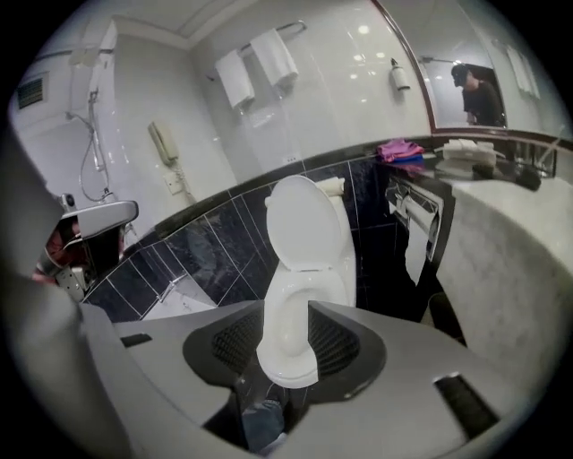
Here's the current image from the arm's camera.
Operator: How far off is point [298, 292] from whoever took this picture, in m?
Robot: 0.609 m
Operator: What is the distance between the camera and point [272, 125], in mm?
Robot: 601 mm
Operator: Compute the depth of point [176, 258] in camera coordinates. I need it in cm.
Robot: 46.5 cm
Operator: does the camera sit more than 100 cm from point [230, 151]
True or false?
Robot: false
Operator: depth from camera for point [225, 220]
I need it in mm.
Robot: 735 mm
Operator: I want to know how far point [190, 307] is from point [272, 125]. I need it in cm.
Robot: 122.8 cm
